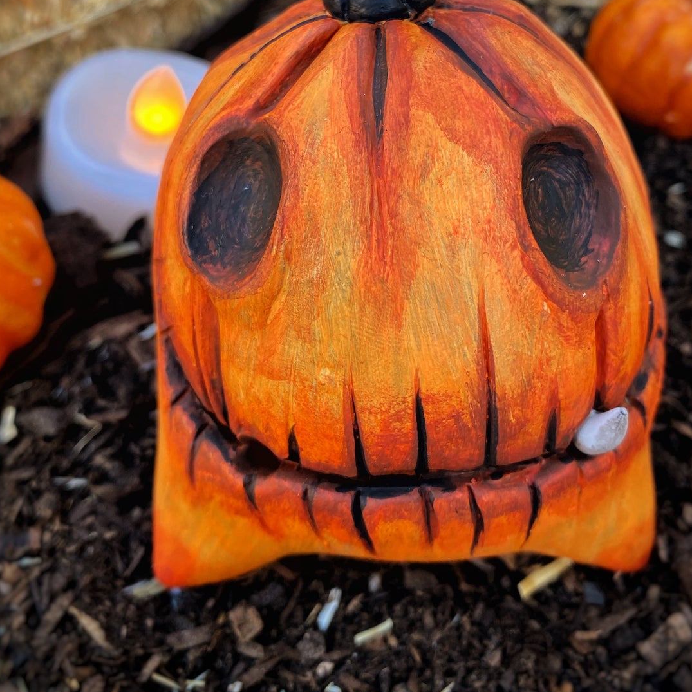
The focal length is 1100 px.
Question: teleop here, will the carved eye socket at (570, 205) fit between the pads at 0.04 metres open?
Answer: yes

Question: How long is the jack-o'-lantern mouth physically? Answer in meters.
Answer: approximately 0.085 metres

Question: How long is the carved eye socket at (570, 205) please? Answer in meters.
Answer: approximately 0.028 metres

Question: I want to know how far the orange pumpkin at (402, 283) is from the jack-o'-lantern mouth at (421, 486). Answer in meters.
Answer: approximately 0.041 metres

